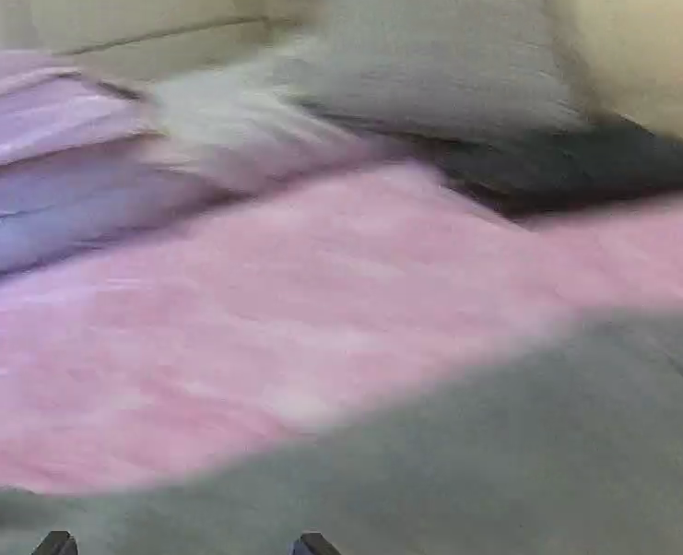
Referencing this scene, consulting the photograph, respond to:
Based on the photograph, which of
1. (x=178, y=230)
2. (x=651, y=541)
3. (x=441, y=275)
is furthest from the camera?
(x=178, y=230)

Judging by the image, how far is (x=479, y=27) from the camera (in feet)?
3.078

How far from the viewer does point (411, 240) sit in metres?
0.682

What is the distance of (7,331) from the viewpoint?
59.1cm

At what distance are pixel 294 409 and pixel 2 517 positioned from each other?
19.5 centimetres

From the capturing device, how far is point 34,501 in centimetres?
27.1

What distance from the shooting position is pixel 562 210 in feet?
2.302

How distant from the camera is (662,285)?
51.1 cm

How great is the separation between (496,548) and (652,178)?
586 millimetres

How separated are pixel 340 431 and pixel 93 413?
0.770 ft

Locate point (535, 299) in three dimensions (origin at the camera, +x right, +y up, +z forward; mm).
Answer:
(151, -13, 517)

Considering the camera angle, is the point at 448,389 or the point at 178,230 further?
the point at 178,230

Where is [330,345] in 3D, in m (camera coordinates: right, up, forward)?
(-0.008, -0.048, 0.492)

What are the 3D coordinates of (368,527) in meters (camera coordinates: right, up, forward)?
(0.012, -0.093, 0.248)

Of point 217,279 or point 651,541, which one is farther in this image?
point 217,279

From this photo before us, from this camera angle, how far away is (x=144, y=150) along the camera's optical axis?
789 mm

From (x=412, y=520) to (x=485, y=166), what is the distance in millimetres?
595

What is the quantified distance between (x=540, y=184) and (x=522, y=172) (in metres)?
0.042

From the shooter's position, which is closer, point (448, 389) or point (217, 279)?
point (448, 389)

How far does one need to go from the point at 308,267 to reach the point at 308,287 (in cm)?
4.7

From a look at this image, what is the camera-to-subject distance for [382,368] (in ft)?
1.471

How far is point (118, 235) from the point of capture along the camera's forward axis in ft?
2.588

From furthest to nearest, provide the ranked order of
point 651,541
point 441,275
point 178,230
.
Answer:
point 178,230 > point 441,275 > point 651,541
